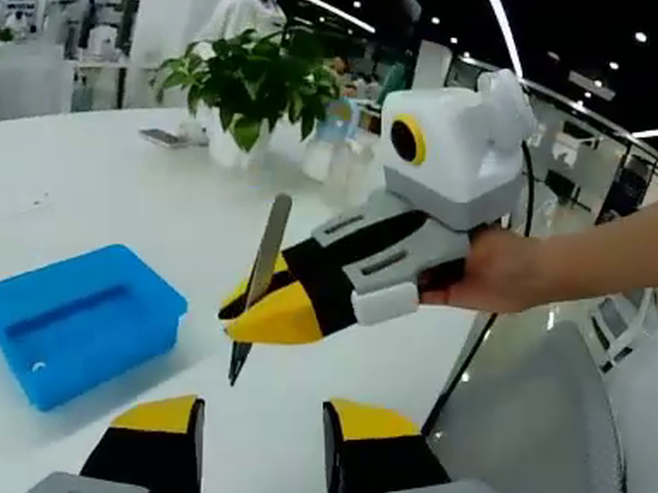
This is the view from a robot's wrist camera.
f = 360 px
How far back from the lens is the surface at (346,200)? 799 mm.
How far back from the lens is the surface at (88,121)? 807 mm.
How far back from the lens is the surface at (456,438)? 303 mm.
